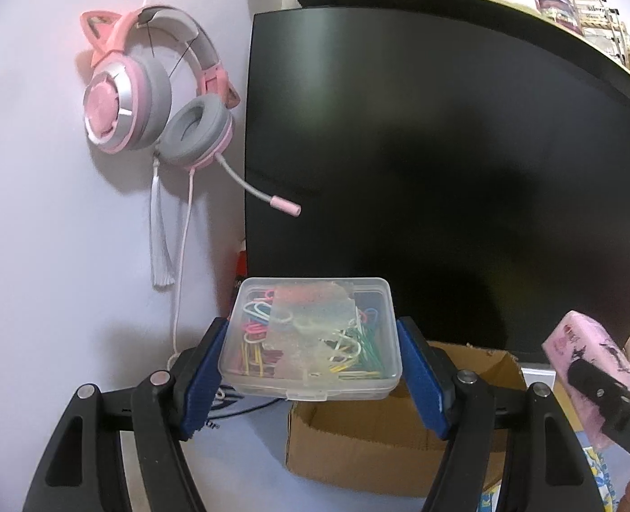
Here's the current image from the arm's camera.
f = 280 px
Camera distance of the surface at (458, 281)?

26.3 centimetres

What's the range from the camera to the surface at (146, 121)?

18.0 centimetres

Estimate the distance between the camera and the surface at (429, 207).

24.3 centimetres

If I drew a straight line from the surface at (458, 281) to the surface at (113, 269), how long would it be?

38.3 centimetres

